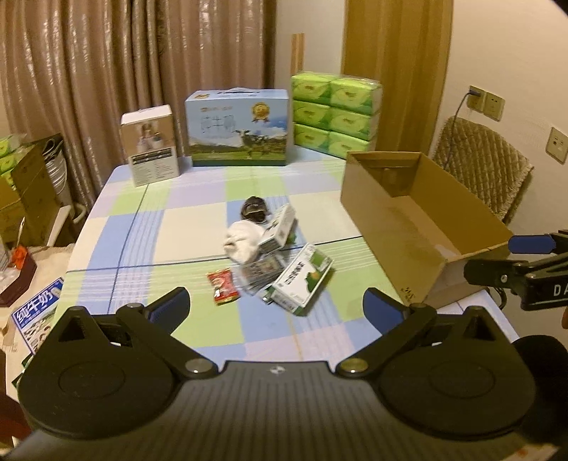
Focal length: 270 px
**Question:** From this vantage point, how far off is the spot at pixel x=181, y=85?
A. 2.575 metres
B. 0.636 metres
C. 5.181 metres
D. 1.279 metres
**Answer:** D

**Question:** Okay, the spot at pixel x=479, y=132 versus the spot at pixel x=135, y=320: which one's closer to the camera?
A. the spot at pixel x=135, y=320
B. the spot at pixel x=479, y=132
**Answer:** A

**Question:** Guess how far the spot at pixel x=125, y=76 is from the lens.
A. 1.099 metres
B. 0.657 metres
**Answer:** A

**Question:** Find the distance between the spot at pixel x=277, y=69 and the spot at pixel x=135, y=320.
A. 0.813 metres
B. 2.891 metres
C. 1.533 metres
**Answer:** C

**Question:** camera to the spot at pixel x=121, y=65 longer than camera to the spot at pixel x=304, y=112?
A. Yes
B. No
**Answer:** A

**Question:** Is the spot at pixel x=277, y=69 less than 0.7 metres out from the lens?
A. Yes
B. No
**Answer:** B

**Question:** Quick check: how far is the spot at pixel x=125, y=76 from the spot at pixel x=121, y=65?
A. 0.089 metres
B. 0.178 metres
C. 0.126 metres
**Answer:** A

